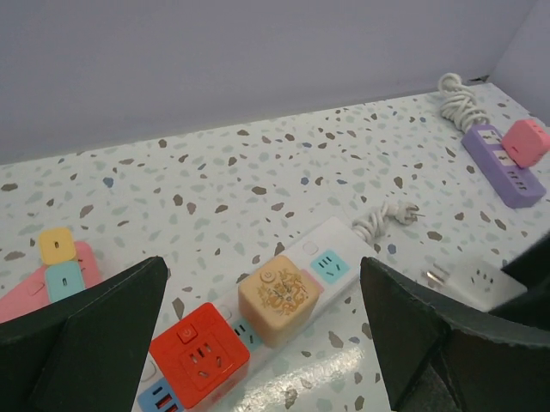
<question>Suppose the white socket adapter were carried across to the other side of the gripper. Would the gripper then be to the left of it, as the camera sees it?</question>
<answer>no</answer>
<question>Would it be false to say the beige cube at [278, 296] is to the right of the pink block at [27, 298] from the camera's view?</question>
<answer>no</answer>
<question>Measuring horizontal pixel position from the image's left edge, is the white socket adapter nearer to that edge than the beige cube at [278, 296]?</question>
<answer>no</answer>
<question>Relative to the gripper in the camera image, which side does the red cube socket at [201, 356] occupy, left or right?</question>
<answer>left</answer>
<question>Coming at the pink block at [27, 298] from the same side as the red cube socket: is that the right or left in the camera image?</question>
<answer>right</answer>
